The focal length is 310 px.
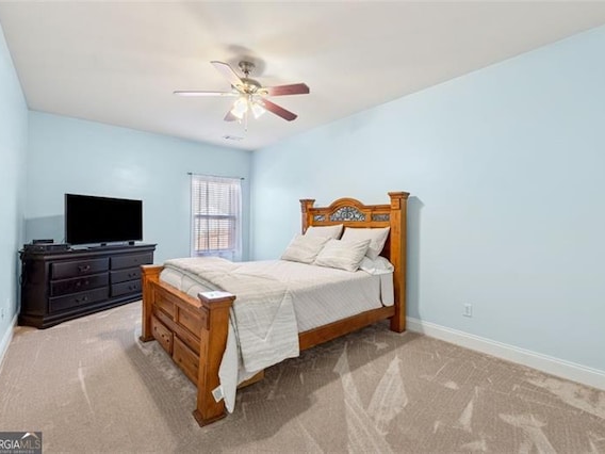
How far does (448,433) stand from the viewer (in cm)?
171

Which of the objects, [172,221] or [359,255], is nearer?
[359,255]

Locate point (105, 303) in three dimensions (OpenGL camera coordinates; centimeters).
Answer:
(-252, -98, -407)

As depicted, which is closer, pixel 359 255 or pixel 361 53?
pixel 361 53

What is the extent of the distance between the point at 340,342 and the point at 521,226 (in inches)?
76.6

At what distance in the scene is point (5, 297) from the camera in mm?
2922

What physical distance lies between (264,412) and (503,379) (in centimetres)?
180

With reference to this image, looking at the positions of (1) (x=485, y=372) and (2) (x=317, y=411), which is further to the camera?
(1) (x=485, y=372)

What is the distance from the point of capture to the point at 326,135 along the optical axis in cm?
450

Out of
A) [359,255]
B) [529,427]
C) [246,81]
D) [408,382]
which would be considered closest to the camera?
[529,427]

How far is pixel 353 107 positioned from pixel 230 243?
3.53 m

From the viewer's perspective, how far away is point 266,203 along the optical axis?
5795 millimetres

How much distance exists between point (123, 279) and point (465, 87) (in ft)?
15.5

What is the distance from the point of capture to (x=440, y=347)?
286 cm

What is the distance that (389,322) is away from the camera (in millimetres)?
3437

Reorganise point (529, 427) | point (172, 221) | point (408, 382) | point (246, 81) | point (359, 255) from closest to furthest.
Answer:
point (529, 427) < point (408, 382) < point (246, 81) < point (359, 255) < point (172, 221)

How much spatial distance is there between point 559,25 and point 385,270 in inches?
94.9

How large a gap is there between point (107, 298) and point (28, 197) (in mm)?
1669

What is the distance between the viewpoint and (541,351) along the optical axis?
7.91 feet

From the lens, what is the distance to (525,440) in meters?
1.63

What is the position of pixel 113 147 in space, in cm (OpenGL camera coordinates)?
(-282, 119, -474)

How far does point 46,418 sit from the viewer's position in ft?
6.13

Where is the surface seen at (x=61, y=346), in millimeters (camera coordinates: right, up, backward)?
(-2204, -1099, -2921)
